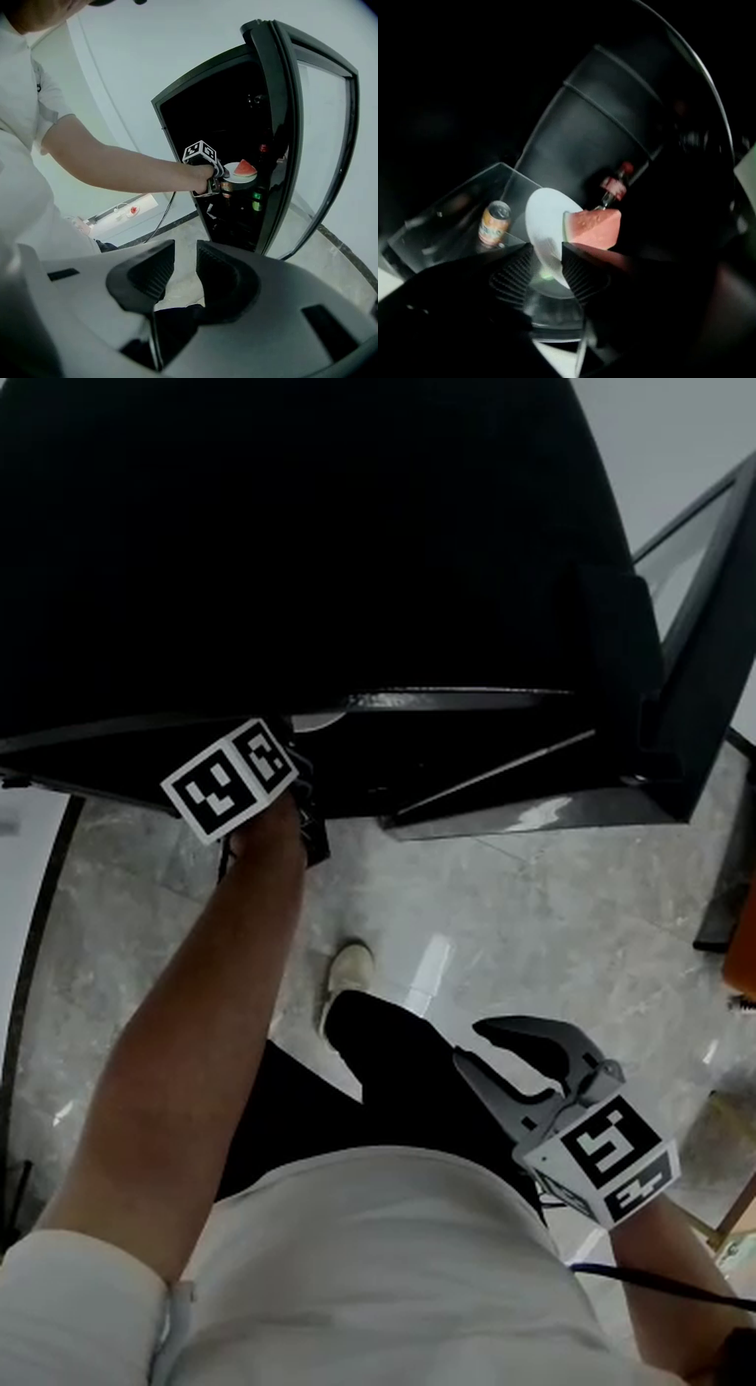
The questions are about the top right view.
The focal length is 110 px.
Please report the distance between the lens and the orange drink can at (492,224). -> 20.6 cm, roughly.
For this image, determine the depth of point (616,224). -> 13.9 cm or so.
Looking at this photo, is point (587,278) farther from the camera than point (645,252)? True or false? -> false
Find the distance between the red watermelon wedge at (593,228) and the camera. -> I'd say 13.1 cm.
I'm trying to figure out if the red-capped bottle at (613,189) or point (522,268) is closer to the camera. Which? -> I'd say point (522,268).
Estimate depth: point (493,276). -> I'd say 4.4 cm.
Tell me the distance from the viewpoint to point (603,215). -> It's about 13.7 cm away.
